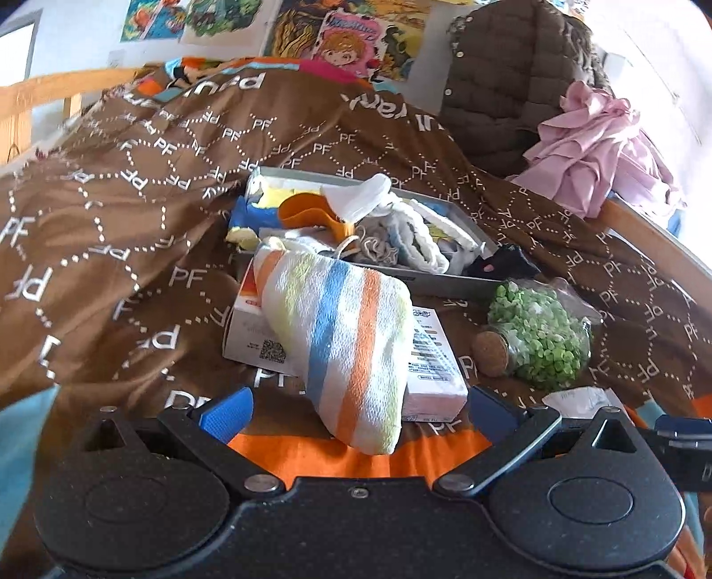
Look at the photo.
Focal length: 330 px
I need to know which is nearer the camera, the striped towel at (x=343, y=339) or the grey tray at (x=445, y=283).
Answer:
The striped towel.
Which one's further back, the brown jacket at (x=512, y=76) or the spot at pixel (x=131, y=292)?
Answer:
The brown jacket at (x=512, y=76).
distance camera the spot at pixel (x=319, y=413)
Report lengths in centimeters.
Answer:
Approximately 18.2 centimeters.
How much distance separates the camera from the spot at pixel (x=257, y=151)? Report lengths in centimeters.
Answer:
Approximately 50.8 centimeters.
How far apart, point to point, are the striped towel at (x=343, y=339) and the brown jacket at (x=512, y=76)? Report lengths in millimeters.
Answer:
Approximately 932 millimeters.
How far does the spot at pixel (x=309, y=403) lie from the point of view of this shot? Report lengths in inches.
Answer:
Approximately 8.2 inches.
